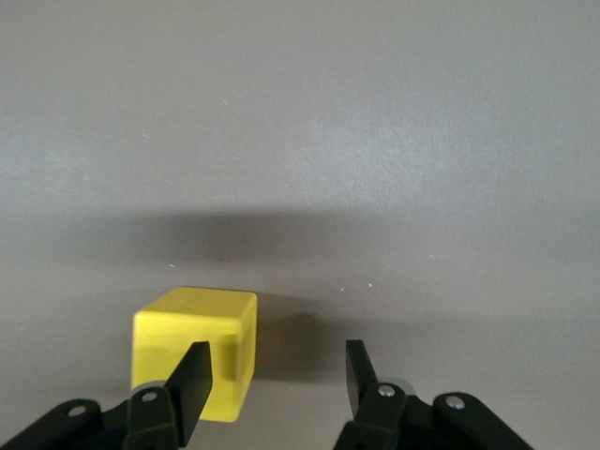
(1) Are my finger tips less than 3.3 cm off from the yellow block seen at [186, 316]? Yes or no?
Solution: no
